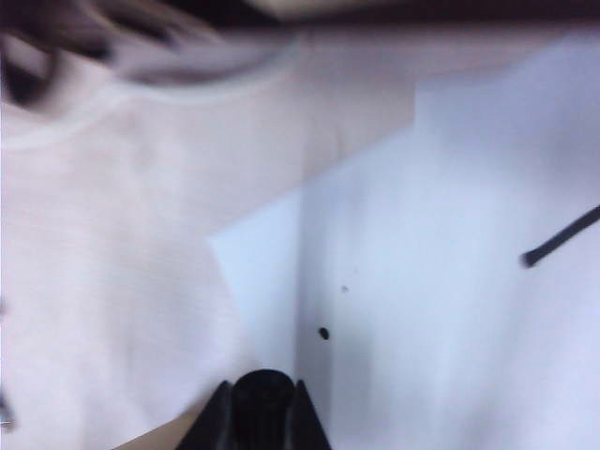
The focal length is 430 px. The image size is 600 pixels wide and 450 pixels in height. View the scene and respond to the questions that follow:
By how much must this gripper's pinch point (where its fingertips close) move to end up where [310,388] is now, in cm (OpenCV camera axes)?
(1.1, 3.6, 9.4)

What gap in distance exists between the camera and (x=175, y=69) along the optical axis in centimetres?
20.3

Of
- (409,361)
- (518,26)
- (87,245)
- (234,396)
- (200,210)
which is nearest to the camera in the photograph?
(234,396)

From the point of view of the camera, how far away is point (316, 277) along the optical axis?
0.598 feet

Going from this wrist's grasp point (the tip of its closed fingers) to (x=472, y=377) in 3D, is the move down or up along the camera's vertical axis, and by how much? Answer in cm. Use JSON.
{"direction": "down", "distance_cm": 1.9}

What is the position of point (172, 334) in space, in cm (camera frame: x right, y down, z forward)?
(-7.0, 5.8, 22.5)

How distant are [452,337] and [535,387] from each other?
31 mm

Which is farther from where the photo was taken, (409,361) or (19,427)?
(19,427)

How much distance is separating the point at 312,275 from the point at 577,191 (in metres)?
0.101

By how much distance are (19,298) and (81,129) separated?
0.425ft

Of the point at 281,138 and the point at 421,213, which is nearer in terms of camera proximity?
the point at 421,213

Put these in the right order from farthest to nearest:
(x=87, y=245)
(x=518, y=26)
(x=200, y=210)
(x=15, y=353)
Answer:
(x=15, y=353) → (x=87, y=245) → (x=200, y=210) → (x=518, y=26)

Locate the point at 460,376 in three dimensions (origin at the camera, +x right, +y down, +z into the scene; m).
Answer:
(0.058, 0.057, 0.159)

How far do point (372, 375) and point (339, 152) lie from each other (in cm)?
9.2

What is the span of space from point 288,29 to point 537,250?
12.6cm

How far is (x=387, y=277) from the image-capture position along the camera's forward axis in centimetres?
16.8

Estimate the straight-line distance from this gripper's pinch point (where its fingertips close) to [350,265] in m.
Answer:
0.086

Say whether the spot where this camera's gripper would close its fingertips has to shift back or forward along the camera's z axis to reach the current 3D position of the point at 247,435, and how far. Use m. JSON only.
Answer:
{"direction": "back", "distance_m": 0.018}

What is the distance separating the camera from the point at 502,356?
0.152 meters

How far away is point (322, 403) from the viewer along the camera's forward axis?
0.188m

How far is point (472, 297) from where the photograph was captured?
0.154 metres

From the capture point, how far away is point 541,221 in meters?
0.142

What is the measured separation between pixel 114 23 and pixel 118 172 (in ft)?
0.373

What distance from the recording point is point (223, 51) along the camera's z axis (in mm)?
189

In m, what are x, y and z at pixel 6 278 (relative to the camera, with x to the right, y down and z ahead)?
(-0.203, 0.037, 0.290)

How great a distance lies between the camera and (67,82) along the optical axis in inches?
9.43

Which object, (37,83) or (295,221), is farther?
(295,221)
